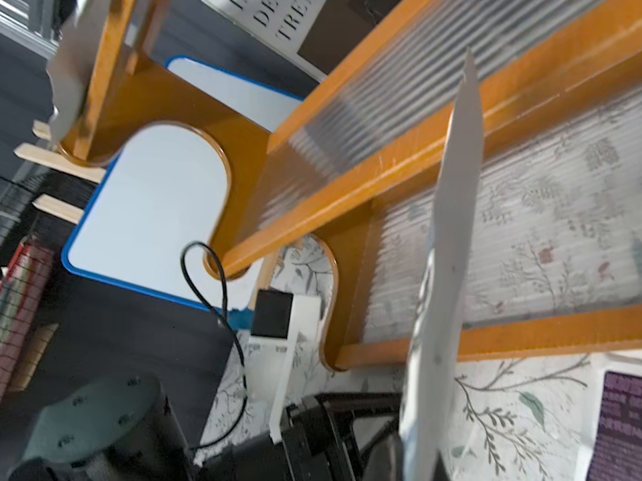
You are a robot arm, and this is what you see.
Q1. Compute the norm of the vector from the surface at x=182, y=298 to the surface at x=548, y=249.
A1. 40.7 cm

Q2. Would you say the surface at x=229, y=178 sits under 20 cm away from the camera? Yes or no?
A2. no

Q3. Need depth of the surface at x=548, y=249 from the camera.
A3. 30.2 cm

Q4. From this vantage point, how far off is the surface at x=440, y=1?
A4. 25.0 cm

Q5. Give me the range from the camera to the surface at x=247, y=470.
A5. 29.2 cm

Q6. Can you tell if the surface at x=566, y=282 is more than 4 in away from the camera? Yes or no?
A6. yes

